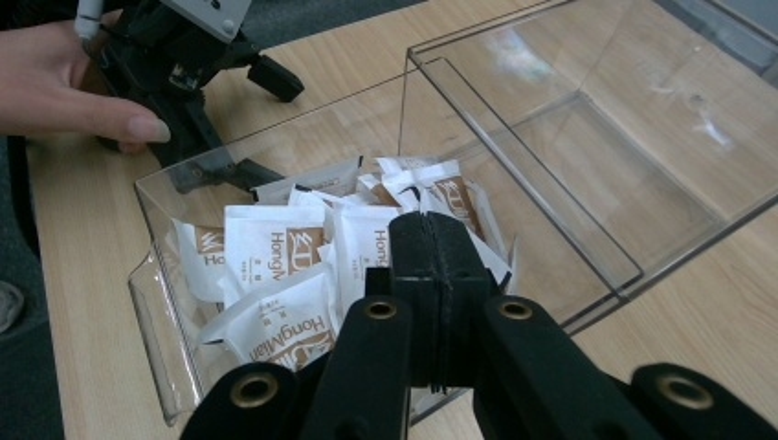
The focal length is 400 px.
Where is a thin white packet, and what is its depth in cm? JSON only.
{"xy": [274, 233], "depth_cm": 20.0}
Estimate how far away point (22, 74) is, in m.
0.207
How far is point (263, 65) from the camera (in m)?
0.303
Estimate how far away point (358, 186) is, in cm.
25.0
